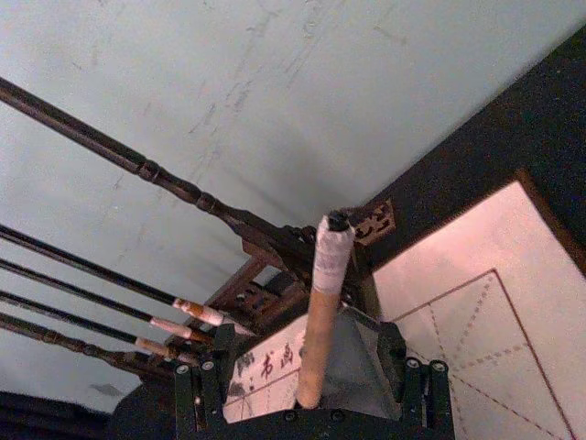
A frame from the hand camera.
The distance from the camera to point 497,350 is 20.3 cm.
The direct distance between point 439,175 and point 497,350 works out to 15.5 cm.
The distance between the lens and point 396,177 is 36.6 cm.
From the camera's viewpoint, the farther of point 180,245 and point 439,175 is point 180,245.
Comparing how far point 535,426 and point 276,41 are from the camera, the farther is point 276,41.
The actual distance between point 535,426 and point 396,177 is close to 24.1 cm.
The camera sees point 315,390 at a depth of 18.6 cm.
